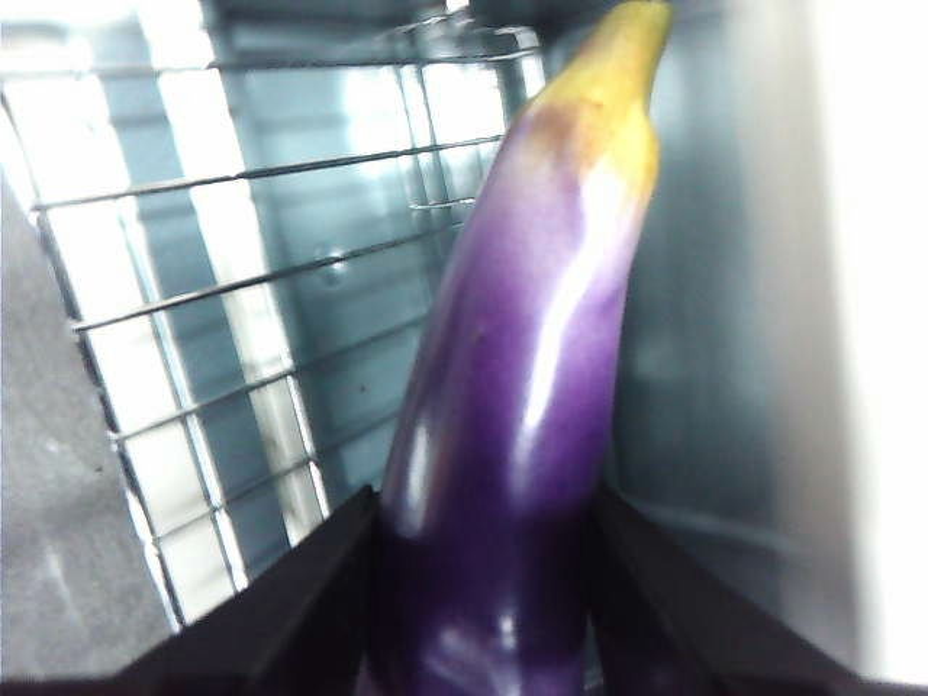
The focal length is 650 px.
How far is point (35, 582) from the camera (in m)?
0.184
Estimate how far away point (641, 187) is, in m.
0.094
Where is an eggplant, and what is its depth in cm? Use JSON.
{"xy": [479, 612], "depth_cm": 8.8}
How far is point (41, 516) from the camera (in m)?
0.185
